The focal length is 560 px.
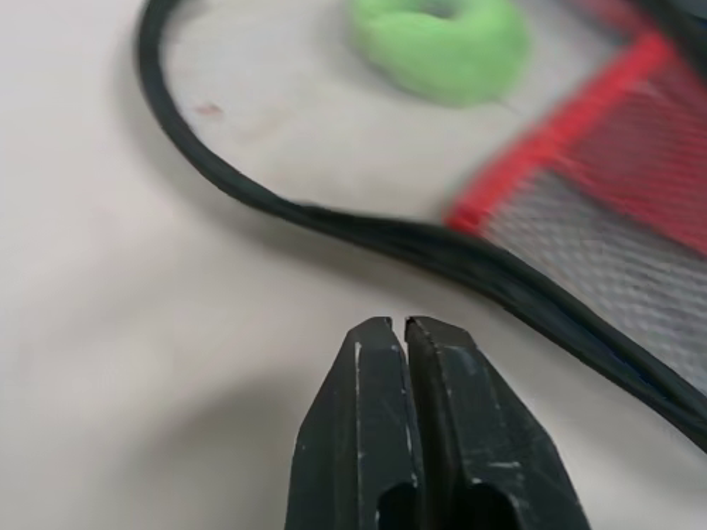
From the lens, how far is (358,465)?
6.1 centimetres

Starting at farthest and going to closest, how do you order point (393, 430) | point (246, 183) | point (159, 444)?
point (246, 183), point (159, 444), point (393, 430)

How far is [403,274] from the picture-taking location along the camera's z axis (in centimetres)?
12.4

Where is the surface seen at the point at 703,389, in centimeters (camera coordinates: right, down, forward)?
(7.9, 2.8, 12.4)

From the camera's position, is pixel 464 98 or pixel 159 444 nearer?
pixel 159 444

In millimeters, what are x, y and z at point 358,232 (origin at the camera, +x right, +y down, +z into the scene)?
(1, -7, 122)

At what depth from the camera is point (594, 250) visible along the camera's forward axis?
0.449ft

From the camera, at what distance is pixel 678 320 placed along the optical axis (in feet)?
0.43

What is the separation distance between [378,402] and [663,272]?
0.329 ft

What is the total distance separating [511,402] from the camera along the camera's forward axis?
7.2 centimetres

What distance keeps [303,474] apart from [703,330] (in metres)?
0.11

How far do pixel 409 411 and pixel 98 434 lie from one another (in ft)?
0.23

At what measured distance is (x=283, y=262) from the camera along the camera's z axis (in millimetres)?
128

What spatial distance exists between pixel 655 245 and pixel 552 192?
2.9 centimetres

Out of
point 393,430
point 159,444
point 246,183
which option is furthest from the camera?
point 246,183

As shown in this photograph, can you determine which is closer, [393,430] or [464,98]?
[393,430]

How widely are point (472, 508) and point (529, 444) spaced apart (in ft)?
0.04

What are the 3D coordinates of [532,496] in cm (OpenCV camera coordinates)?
(2.0, 2.6, 6.0)

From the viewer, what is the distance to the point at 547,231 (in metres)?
0.14

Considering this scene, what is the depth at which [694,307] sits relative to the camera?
0.437 feet

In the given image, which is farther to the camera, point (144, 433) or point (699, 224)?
point (699, 224)

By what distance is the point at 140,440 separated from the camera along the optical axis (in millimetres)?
106
